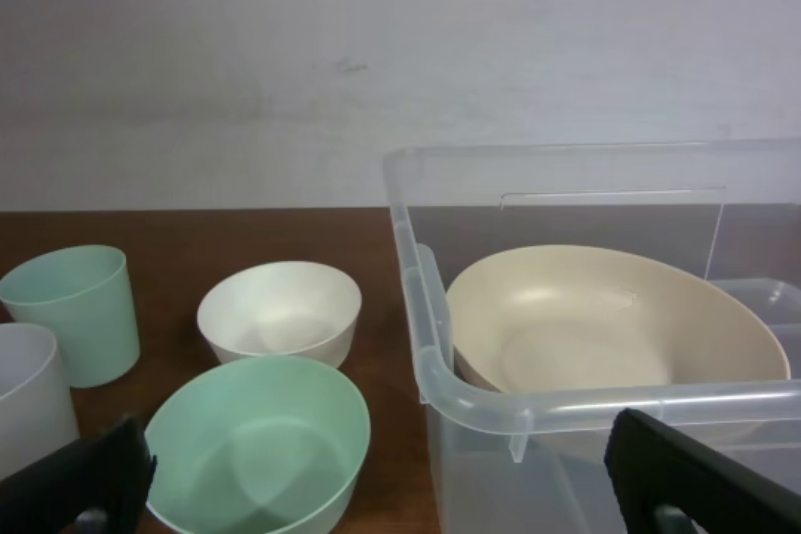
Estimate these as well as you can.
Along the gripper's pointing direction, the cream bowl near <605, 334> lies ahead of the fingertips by 24.8 centimeters.
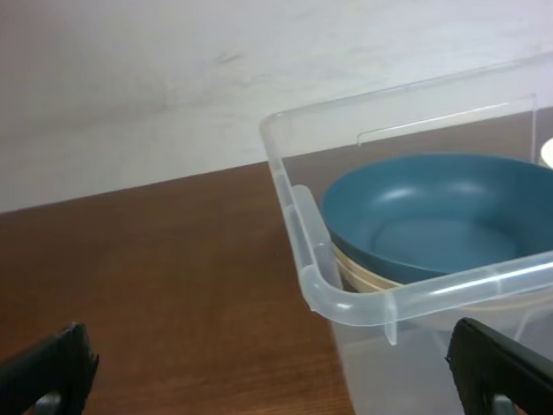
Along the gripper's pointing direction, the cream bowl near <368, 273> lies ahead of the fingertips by 14.1 centimeters.
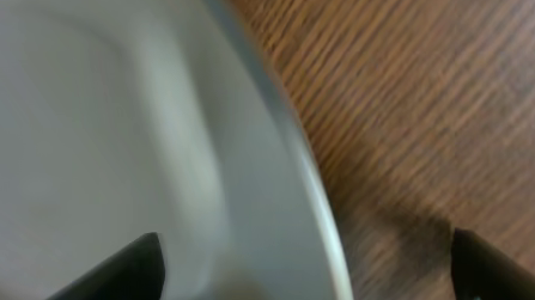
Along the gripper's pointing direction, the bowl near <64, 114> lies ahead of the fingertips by 2.6 centimeters.
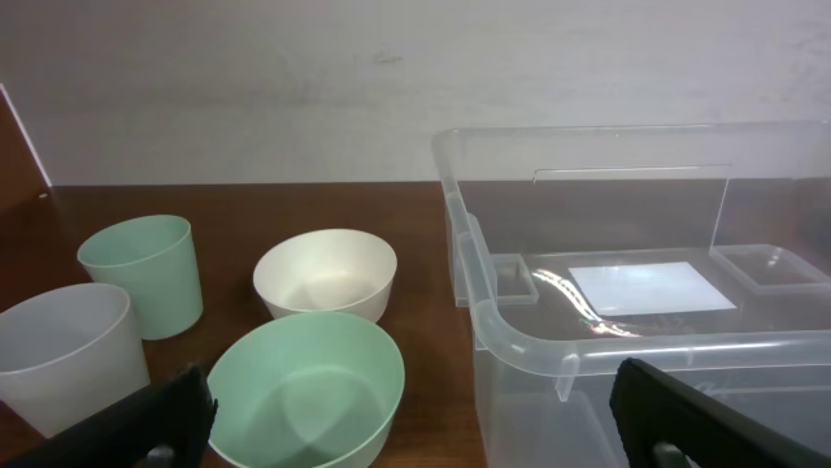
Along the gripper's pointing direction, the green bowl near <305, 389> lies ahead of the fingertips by 14.9 centimeters.
